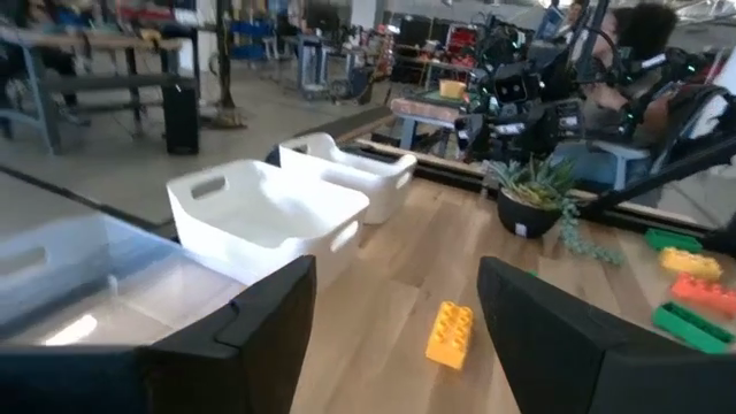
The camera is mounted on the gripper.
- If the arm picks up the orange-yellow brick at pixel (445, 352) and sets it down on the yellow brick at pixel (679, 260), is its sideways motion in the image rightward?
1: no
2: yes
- 2
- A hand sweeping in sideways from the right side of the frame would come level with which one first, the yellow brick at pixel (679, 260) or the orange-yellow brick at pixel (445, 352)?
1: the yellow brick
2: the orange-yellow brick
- 1
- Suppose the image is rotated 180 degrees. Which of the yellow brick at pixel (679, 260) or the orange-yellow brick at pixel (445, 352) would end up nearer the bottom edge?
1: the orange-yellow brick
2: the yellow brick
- 2
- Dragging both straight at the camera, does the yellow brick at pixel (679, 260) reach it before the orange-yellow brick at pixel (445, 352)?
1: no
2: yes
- 1
